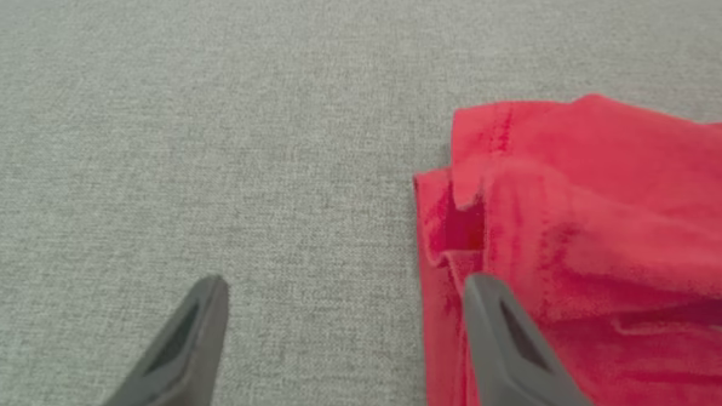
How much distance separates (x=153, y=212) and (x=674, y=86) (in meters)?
0.200

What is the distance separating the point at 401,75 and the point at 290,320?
0.410ft

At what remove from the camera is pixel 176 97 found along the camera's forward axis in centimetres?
23.7

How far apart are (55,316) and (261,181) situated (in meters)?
0.076

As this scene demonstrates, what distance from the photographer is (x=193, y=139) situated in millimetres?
215

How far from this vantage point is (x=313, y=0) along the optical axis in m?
0.310

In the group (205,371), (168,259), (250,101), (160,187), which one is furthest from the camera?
(250,101)

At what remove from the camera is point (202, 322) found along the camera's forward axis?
92mm

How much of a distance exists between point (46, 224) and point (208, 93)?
84 millimetres

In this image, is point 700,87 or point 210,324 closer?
point 210,324

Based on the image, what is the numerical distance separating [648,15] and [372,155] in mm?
171

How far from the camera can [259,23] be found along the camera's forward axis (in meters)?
0.287

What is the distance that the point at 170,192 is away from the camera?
195 mm

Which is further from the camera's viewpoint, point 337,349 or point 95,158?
point 95,158

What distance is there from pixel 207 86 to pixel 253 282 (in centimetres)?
10.8

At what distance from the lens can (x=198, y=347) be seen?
8.7 centimetres

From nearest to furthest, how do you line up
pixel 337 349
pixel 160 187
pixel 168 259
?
pixel 337 349 → pixel 168 259 → pixel 160 187

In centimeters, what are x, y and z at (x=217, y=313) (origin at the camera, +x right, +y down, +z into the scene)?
(-2.4, 1.9, 9.8)

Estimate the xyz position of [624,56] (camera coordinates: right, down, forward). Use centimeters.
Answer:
(10.9, -6.0, 25.6)

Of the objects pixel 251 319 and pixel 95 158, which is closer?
pixel 251 319

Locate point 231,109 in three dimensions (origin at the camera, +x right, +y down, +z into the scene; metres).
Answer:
(-0.049, -0.035, 0.229)

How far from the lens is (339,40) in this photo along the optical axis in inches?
10.65

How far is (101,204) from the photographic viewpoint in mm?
192
